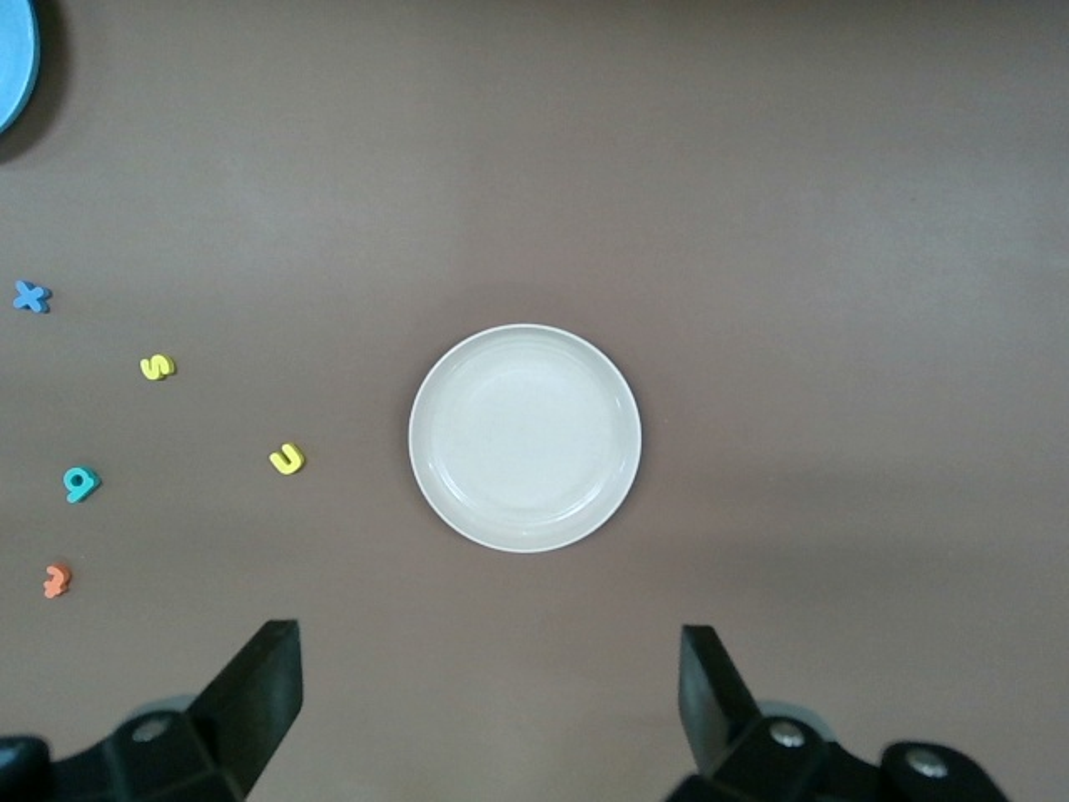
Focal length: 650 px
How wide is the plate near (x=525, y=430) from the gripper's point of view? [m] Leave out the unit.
0.198

